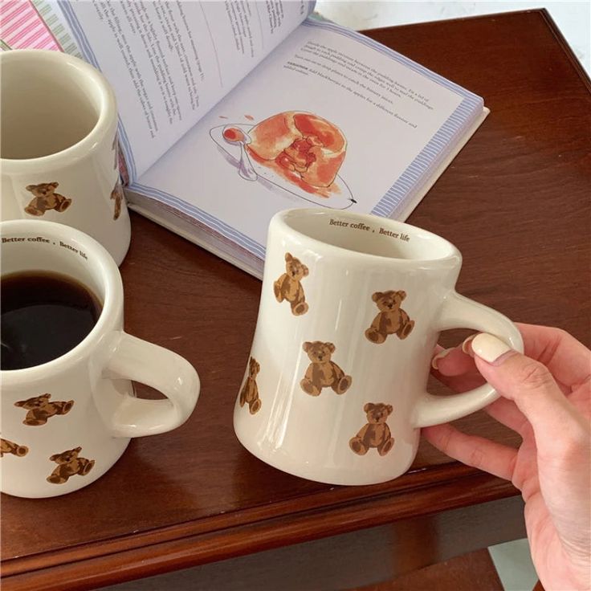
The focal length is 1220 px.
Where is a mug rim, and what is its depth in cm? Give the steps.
Location: (367, 218)
Endpoints: (272, 218), (460, 255)
Apparent size = √((460 - 272)² + (255 - 218)²) = 192 px
Actual size ≈ 7.8 cm
Depth = focal length · actual size / apparent size = 1220 · 7.8 / 192 = 49.6 cm
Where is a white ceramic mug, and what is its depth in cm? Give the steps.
Location: (352, 346)
Endpoints: (313, 478), (390, 221)
Apparent size = √((390 - 313)² + (478 - 221)²) = 268 px
Actual size ≈ 11.2 cm
Depth = focal length · actual size / apparent size = 1220 · 11.2 / 268 = 51.0 cm
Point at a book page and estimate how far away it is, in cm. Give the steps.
Location: (312, 135)
Endpoints: (141, 193), (462, 89)
Apparent size = √((462 - 141)² + (193 - 89)²) = 337 px
Actual size ≈ 18.5 cm
Depth = focal length · actual size / apparent size = 1220 · 18.5 / 337 = 67.0 cm
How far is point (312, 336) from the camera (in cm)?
49.8
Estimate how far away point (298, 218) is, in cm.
51.1
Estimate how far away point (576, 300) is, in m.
0.628
